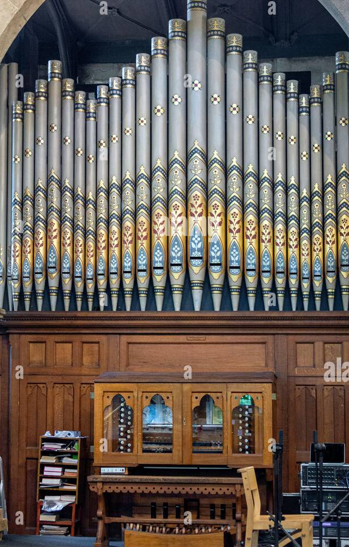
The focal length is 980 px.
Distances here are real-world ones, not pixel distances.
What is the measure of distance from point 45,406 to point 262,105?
439cm

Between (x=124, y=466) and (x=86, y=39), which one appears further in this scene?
(x=86, y=39)

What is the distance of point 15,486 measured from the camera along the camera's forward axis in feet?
38.2

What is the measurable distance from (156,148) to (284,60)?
3.43m

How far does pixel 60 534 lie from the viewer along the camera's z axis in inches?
442

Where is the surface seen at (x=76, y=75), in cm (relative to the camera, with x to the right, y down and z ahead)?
(-145, -292, 1439)

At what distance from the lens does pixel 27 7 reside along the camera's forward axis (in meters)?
10.1

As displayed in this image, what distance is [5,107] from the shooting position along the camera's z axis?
12022 mm

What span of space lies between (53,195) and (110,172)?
73cm

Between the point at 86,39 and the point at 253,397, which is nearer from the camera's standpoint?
the point at 253,397

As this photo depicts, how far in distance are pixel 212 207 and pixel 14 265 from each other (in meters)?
2.47

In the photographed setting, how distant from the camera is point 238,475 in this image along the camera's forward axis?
10233mm

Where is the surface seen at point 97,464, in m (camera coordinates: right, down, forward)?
(-0.83, 2.07, 10.62)

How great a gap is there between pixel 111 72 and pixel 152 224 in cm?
402

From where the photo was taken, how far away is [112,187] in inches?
453

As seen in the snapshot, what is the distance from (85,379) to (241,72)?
4.09m

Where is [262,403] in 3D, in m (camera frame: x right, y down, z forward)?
(0.95, 1.41, 10.61)

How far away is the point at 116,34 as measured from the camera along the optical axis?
1444 centimetres

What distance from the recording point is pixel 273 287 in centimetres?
1130

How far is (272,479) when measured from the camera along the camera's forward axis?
10.6 m
